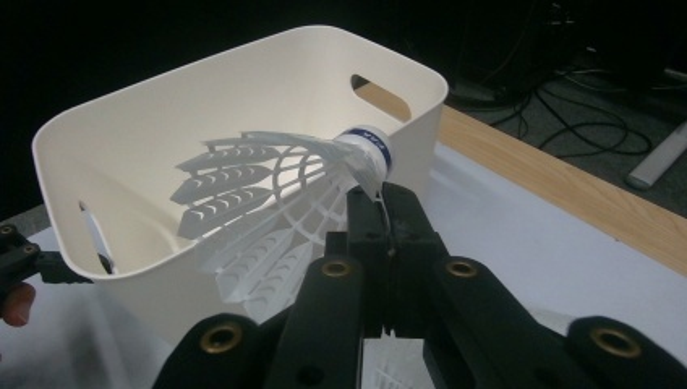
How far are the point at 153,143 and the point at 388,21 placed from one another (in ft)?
4.384

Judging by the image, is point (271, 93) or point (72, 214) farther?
point (271, 93)

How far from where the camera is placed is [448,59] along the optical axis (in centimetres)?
138.5

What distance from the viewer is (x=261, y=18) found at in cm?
119.1

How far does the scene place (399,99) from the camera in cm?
53.9

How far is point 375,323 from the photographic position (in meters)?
0.078

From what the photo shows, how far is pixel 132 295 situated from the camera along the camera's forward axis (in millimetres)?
167

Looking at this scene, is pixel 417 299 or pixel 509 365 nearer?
pixel 509 365

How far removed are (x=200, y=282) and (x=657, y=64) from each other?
69.09 inches

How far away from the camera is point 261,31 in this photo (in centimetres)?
121.5

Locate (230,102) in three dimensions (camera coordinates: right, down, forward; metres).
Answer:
(-0.107, -0.087, 0.337)

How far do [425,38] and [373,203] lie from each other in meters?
1.465

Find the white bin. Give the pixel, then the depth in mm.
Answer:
[164,106], 299 mm

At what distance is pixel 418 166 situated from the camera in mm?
270

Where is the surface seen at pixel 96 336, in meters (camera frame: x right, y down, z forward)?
(-0.205, 0.119, 0.291)

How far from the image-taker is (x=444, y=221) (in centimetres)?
35.1

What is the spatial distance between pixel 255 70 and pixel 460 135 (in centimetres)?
28.3

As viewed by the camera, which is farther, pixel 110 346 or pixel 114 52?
pixel 114 52
